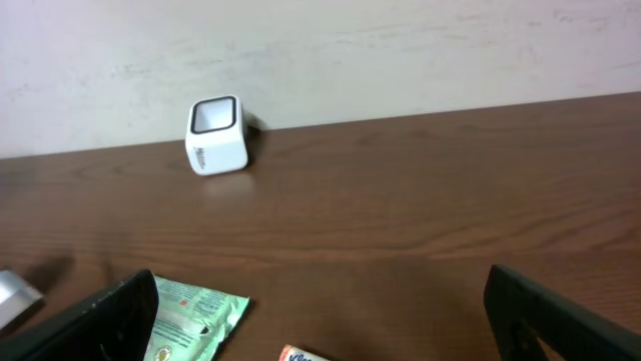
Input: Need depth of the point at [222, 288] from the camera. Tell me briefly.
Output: Roughly 30.9cm.
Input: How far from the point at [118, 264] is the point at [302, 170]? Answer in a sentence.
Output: I get 25.4cm.
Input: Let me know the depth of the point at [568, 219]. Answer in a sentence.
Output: The camera is 31.5cm from the point at [568, 219].
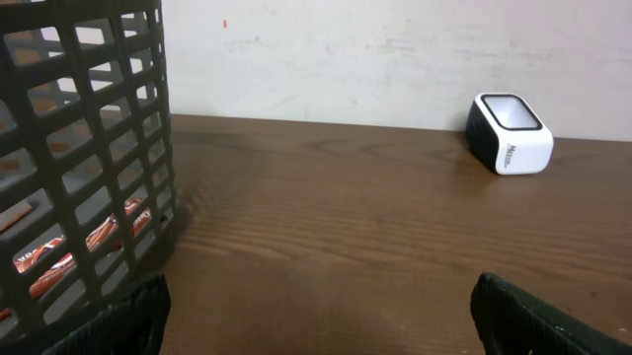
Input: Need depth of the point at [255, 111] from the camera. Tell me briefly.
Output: Roughly 60.0cm.
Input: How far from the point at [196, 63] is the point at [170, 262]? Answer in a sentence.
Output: I get 38.9cm.
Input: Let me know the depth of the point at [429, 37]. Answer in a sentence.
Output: The camera is 51.8cm from the point at [429, 37].
